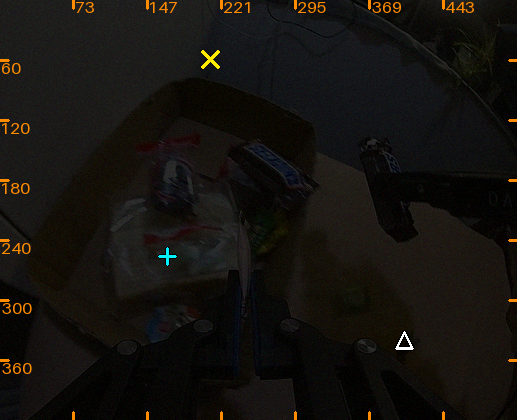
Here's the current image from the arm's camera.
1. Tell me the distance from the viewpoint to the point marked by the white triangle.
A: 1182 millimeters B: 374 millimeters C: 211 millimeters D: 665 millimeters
C
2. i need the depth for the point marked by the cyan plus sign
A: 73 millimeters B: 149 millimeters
B
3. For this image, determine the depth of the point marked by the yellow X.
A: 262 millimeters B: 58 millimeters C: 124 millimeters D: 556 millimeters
D
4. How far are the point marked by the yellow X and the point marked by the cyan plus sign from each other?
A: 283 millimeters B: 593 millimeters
B
